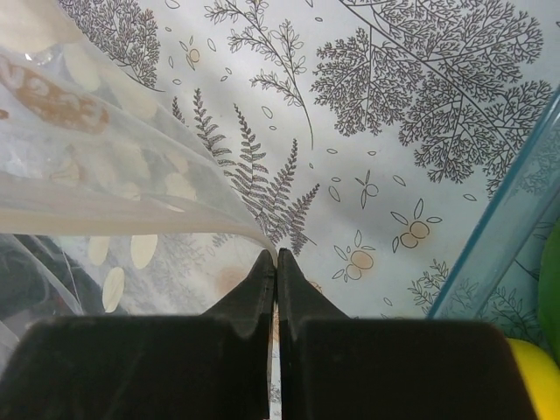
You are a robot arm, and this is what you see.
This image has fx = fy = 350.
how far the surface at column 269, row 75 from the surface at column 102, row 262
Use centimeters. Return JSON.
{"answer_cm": 23.4}
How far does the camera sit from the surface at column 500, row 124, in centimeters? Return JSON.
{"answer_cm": 14.7}
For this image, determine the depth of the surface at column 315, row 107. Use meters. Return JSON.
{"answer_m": 0.182}
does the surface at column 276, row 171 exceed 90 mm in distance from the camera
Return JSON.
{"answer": true}
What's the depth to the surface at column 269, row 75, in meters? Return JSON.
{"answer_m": 0.188}
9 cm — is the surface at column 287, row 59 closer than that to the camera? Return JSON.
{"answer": false}
